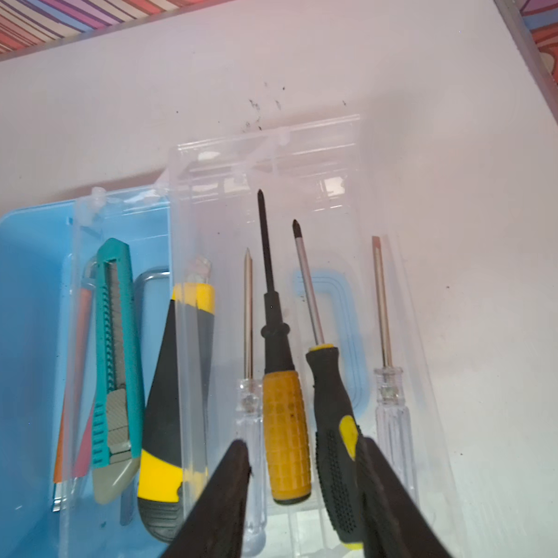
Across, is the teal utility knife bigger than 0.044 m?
No.
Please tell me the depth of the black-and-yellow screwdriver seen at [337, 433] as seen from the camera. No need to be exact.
0.14 m.
